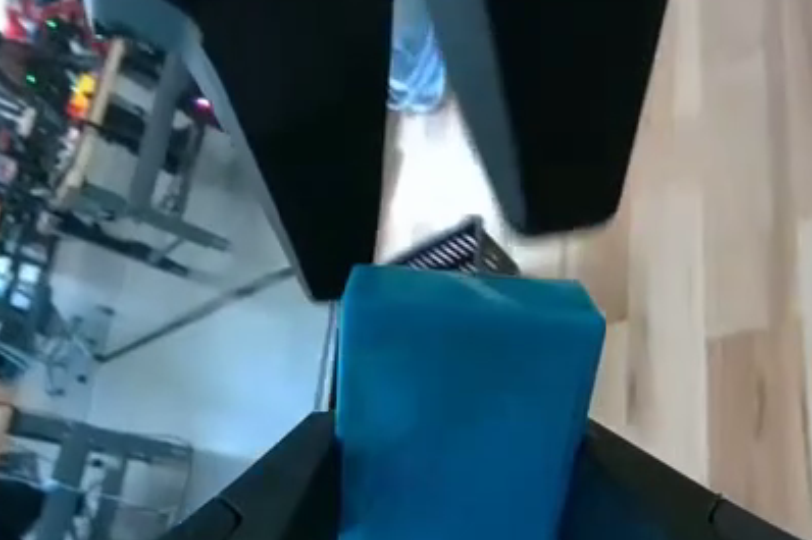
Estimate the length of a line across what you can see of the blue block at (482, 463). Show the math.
True size ~ 3.2 cm
Edges: (342, 448), (569, 473)
Size in the image = sqrt((569 - 342)**2 + (473 - 448)**2) = 228 px
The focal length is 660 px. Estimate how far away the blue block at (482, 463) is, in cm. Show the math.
Distance = focal length * true size / size in the image = 660 * 3.2 / 228 = 9.3 cm
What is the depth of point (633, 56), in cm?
6.1
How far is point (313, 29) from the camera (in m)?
0.122
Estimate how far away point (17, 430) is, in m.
2.917
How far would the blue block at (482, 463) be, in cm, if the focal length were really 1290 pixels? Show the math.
Distance = focal length * true size / size in the image = 1290 * 3.2 / 228 = 18.1 cm
